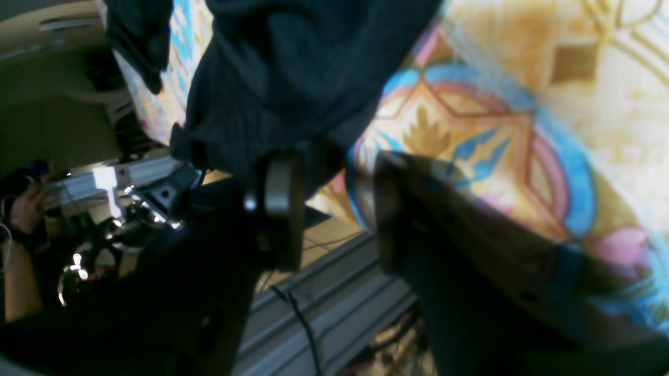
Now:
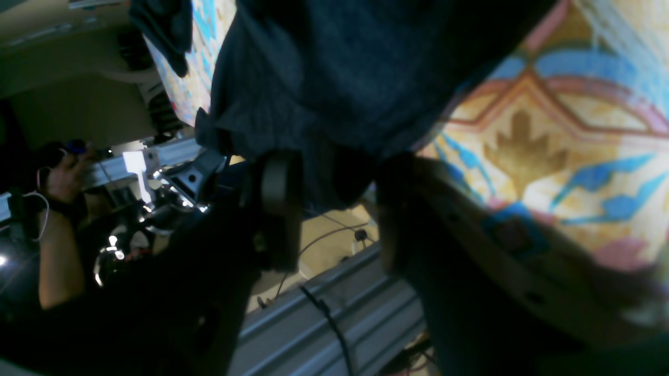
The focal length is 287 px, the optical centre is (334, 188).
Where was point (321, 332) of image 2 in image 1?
[289, 324]
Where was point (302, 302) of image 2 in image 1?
[272, 299]
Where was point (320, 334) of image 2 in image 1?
[287, 326]
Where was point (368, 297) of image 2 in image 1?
[334, 292]
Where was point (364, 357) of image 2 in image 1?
[329, 348]
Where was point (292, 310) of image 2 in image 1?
[261, 306]
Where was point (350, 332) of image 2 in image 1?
[315, 323]
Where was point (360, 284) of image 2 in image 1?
[327, 280]
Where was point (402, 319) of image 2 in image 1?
[365, 311]
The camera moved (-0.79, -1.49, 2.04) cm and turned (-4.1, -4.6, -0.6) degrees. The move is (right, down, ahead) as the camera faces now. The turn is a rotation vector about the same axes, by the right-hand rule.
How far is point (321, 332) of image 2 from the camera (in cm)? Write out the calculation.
In image 1: (289, 324)
Lens distortion: small
With the camera's turn undone = (289, 324) rotated by (4.1, 4.6, 0.6) degrees = (312, 298)
Shift in y = 298 - 332 = -34 px
Pixels from centre = 298 - 188 = 110 px
Depth = (focal length * move down - pixels from centre * move ahead) / shift = (287 * (-1.49) - 110 * 2.04) / (-34) = (-427.63 - 224.4) / (-34) = -652.03 / (-34) = 19.2 cm
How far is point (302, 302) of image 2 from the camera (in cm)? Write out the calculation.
In image 1: (272, 299)
Lens distortion: small
With the camera's turn undone = (272, 299) rotated by (4.1, 4.6, 0.6) degrees = (296, 274)
Shift in y = 274 - 302 = -28 px
Pixels from centre = 274 - 188 = 86 px
Depth = (focal length * move down - pixels from centre * move ahead) / shift = (287 * (-1.49) - 86 * 2.04) / (-28) = (-427.63 - 175.44) / (-28) = -603.07 / (-28) = 21.5 cm
